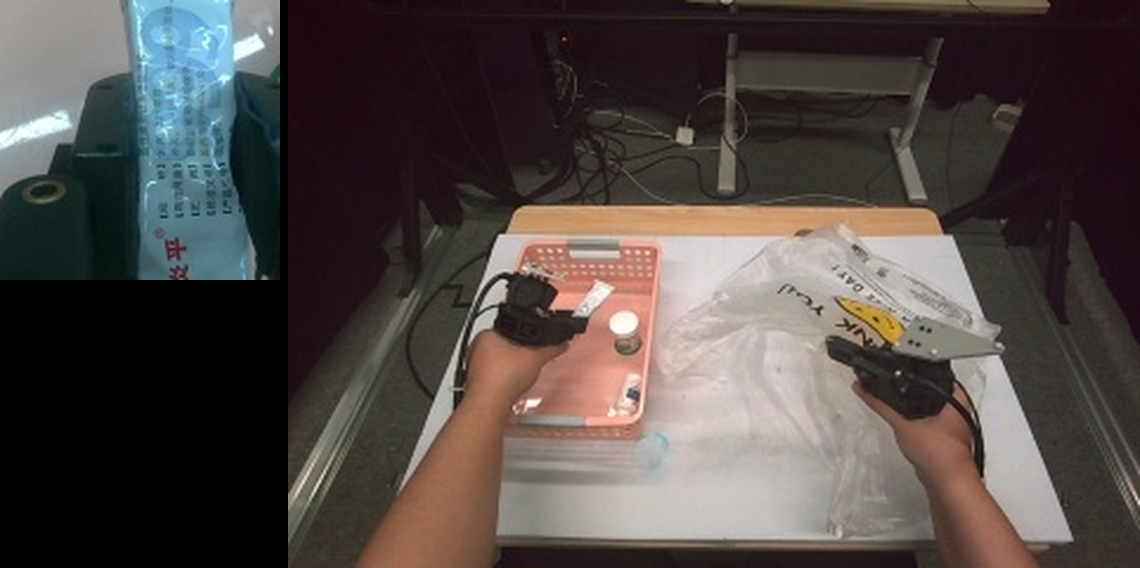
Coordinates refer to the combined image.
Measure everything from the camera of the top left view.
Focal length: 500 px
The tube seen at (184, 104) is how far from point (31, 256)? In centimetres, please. approx. 4.6 centimetres
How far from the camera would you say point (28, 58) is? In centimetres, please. approx. 16.6 centimetres
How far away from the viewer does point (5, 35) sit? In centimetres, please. approx. 16.8 centimetres
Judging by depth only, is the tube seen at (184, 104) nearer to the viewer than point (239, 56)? yes
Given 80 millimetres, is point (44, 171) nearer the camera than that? no
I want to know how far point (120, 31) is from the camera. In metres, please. approx. 0.171 metres
